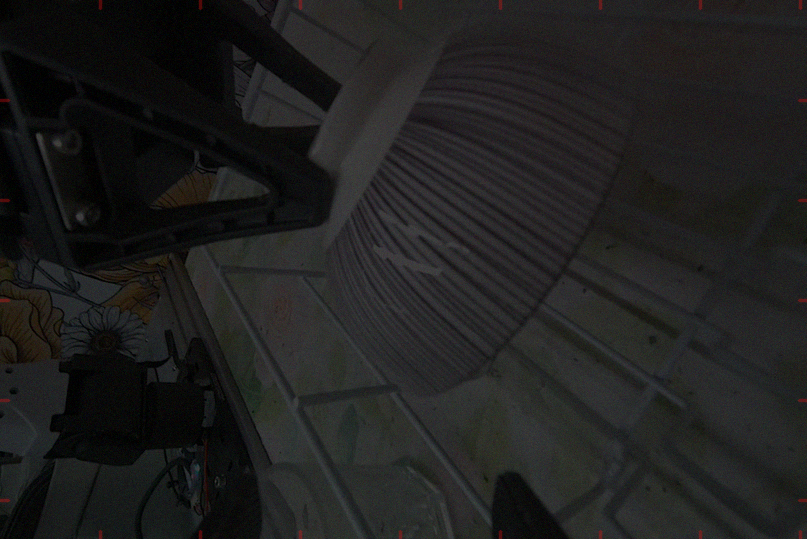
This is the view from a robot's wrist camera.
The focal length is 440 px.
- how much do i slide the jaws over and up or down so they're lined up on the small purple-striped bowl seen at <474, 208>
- 21 mm right and 53 mm up
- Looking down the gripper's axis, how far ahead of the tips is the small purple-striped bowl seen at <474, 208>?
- 22 mm
